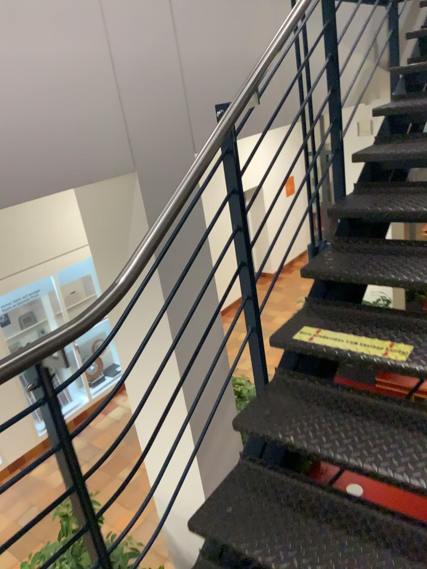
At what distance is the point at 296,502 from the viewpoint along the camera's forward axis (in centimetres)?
151

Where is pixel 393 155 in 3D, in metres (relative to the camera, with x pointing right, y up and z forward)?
(0.88, 0.60, 2.31)

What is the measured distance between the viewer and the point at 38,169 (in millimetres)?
2053

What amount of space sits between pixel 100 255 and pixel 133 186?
51 centimetres

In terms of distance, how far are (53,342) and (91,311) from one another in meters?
0.10

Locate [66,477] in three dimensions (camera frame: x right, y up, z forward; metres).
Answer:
(-0.37, -0.51, 1.21)

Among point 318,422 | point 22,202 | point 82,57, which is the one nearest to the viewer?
point 318,422

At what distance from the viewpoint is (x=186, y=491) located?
3.60m

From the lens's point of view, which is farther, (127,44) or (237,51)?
(237,51)

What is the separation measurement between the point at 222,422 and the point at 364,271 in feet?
6.70

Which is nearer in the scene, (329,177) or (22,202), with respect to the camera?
(22,202)

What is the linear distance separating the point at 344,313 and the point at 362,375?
1.06 feet

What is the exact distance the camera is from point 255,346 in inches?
70.3

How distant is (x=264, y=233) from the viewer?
1809 mm

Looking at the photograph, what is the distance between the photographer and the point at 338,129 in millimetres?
2164

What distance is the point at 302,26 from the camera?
75.9 inches

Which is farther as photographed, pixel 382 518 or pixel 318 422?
pixel 318 422

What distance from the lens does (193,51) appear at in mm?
2777

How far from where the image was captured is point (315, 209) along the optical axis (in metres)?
2.26

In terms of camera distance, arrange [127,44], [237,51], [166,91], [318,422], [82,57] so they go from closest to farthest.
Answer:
[318,422], [82,57], [127,44], [166,91], [237,51]

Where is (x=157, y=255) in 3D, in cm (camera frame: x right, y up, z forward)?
(-15, 6, 129)

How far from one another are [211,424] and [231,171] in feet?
7.66

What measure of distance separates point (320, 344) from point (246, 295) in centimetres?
31
